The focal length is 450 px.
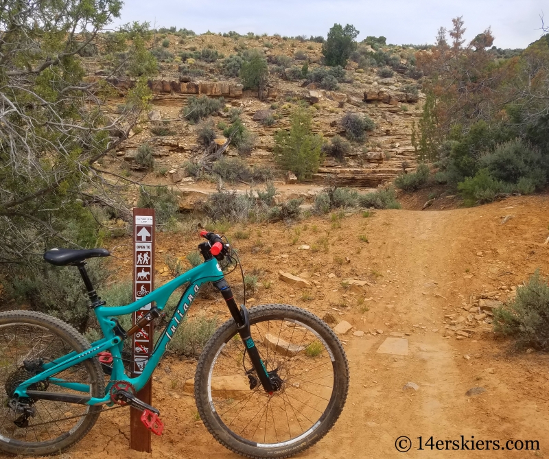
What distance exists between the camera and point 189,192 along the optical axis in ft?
46.3

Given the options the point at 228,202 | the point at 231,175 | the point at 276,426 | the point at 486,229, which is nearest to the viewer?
the point at 276,426

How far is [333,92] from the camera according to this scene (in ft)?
98.4

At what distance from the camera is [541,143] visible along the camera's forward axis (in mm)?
11414

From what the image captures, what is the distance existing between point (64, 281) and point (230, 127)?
65.7ft

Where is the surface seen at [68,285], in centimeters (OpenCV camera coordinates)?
(-216, 58, 470)

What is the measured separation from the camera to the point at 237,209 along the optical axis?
11016 millimetres

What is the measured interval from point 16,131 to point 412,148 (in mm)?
22024

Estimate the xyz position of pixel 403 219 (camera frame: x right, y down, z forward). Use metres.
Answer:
(2.81, -0.22, 9.81)

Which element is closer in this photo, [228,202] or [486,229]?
[486,229]

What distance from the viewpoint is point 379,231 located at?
29.2 feet

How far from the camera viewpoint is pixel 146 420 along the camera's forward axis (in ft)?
7.74

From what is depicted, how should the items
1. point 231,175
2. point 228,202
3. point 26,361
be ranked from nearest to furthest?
point 26,361 < point 228,202 < point 231,175

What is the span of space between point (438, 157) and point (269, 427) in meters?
17.2

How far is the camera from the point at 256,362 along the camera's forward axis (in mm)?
2525

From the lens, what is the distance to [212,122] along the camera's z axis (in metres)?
24.5

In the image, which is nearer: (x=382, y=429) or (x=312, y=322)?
(x=312, y=322)

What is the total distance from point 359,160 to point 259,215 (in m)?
14.2

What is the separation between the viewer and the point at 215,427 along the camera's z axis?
2471mm

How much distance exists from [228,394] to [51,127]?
3313mm

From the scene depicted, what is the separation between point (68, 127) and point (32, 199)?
0.86 metres

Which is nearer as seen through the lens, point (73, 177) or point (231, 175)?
point (73, 177)

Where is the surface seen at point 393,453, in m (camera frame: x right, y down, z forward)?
(0.75, 1.40, 2.82)
